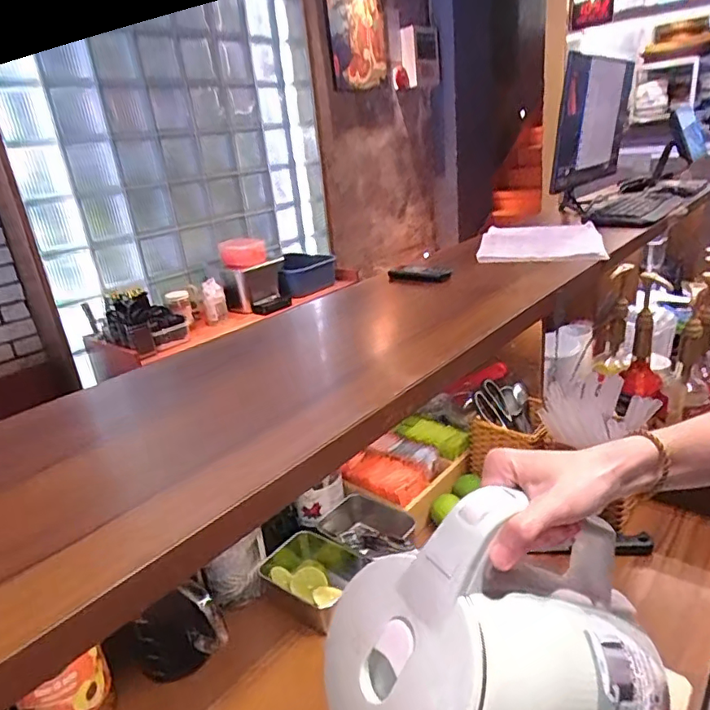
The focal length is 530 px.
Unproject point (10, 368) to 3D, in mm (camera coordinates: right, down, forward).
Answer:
(-1346, 53, 2082)

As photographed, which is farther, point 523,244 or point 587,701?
point 523,244

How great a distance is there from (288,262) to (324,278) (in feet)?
0.642

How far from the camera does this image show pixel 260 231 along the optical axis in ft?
7.573

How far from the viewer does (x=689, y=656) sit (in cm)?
62.1

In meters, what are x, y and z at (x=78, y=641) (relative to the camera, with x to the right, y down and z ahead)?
(-0.182, 0.188, 0.350)

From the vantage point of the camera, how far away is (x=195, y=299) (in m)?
2.127

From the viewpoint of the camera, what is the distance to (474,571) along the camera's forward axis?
332 millimetres

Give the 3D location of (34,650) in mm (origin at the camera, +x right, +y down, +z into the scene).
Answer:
(-199, 183, 330)

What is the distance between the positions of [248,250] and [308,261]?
0.980 ft

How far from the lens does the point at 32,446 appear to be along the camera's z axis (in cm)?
53.1

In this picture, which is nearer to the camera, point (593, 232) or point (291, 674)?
point (291, 674)

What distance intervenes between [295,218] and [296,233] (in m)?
0.079

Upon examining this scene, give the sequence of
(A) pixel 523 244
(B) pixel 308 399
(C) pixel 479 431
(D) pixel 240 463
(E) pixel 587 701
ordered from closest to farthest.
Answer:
1. (E) pixel 587 701
2. (D) pixel 240 463
3. (B) pixel 308 399
4. (C) pixel 479 431
5. (A) pixel 523 244

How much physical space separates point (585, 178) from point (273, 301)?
4.168 ft

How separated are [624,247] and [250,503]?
3.213 feet

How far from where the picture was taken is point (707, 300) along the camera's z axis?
0.974 metres

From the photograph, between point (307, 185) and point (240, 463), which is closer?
point (240, 463)

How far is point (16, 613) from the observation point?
13.62 inches

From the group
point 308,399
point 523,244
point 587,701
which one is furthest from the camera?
point 523,244

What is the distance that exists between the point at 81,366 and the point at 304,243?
1194 millimetres

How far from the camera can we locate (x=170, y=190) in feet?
7.199

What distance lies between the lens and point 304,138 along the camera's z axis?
100.65 inches
